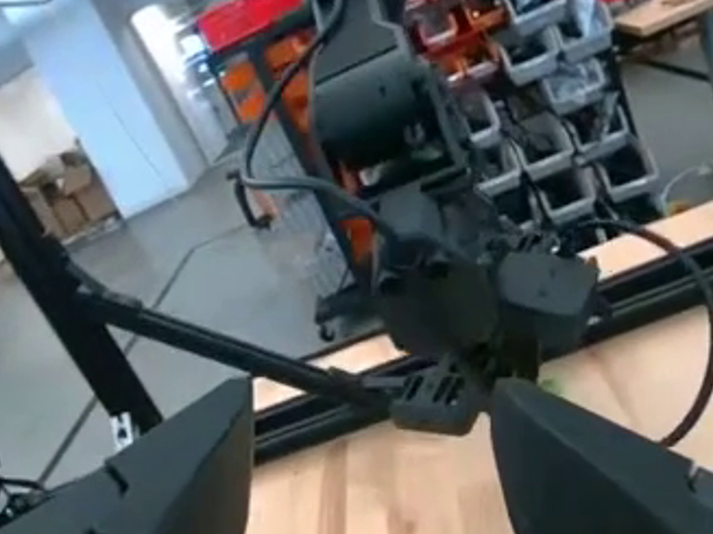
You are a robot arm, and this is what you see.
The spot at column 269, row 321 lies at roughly 3.16 m from the camera.
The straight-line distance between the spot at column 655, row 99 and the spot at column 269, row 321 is 2.24 m.
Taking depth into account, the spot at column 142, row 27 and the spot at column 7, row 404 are 3.02 m apart.
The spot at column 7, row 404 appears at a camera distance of 3.69 m.
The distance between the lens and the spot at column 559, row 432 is 0.09 m.
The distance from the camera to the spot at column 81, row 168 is 5.51 m.
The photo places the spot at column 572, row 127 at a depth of 2.19 m.
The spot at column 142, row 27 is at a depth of 5.25 m.
